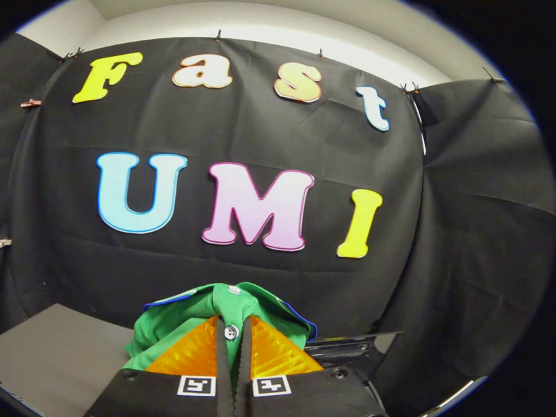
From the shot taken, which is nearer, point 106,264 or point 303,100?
point 106,264

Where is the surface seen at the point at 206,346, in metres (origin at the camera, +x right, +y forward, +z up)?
(-0.031, 0.083, -0.075)

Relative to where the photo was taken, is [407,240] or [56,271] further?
[407,240]

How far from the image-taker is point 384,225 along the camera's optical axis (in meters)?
0.88

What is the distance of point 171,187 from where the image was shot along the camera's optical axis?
67.8cm

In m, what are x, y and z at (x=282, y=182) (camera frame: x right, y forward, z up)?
(0.018, 0.773, 0.102)

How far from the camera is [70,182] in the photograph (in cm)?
56.6

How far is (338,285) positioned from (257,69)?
1048mm

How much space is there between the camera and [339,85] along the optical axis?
0.84m

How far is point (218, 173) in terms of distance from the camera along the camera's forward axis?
0.72 m

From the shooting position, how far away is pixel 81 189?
1.908ft

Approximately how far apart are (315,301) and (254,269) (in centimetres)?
29.8

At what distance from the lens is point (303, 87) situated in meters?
0.80

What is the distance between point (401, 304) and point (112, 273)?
4.123 feet

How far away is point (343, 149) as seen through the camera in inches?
32.94

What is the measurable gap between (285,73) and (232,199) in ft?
2.14

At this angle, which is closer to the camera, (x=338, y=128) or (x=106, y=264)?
(x=106, y=264)
